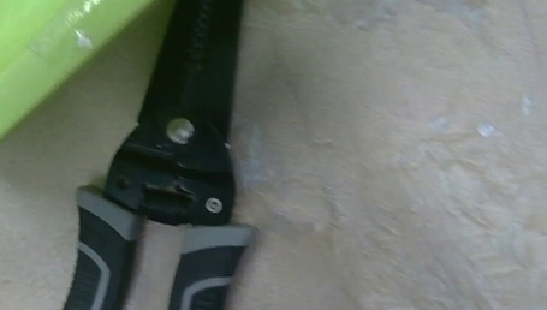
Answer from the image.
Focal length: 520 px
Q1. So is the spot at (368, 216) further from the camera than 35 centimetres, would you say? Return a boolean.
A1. false

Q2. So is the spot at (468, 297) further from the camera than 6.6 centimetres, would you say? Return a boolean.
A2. true

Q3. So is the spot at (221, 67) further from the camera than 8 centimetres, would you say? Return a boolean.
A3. true

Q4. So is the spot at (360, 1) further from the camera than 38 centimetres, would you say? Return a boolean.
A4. false

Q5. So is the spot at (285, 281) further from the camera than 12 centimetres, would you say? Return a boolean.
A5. true

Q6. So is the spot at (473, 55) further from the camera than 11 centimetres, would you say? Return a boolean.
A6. true

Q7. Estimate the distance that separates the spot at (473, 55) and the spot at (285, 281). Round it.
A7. 9 centimetres

